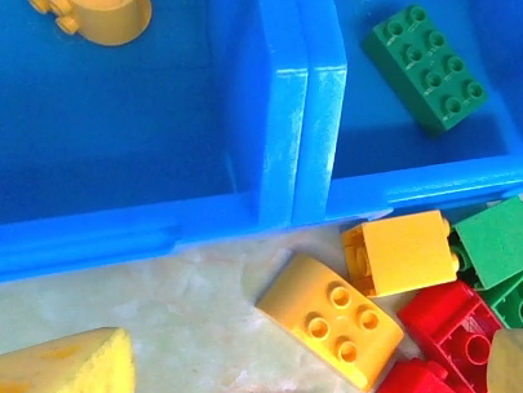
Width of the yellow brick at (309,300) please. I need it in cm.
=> The yellow brick at (309,300): about 3.1 cm.
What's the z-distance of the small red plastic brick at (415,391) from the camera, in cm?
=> It's about 20.5 cm away.
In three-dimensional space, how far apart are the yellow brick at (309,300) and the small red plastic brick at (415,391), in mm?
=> Best guess: 56 mm.
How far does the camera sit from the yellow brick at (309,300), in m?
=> Approximately 0.218 m.
